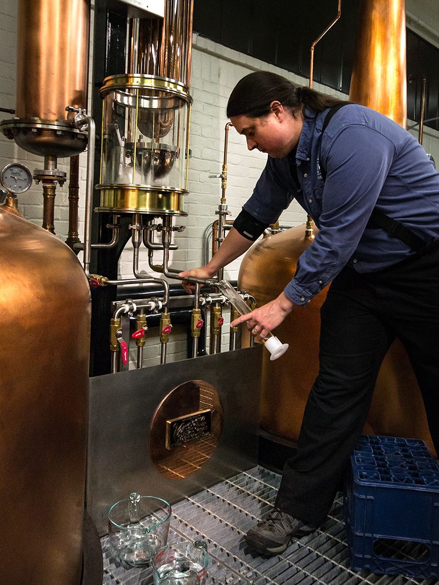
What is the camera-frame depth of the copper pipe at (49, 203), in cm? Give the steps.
Edge pixels: (50, 179), (50, 232)
Actual size across the view: about 19.8 cm
Size in pixels = 232 - 179 = 53 px
Focal length: about 510 px
Depth = focal length * actual size / size in pixels = 510 * 19.8 / 53 = 190.5 cm
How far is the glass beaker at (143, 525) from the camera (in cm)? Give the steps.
Edge pixels: (136, 493), (136, 567)
Actual size across the view: about 23.4 cm
Size in pixels = 567 - 493 = 74 px
Depth = focal length * actual size / size in pixels = 510 * 23.4 / 74 = 161.3 cm
